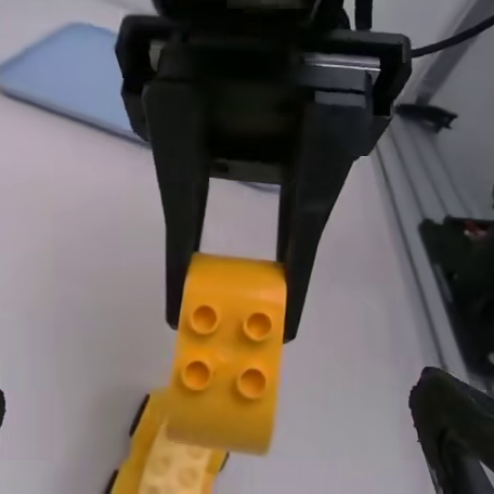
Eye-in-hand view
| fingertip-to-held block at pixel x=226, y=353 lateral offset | Right by 0.7 cm |
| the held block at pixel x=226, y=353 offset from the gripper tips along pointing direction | 2.5 cm |
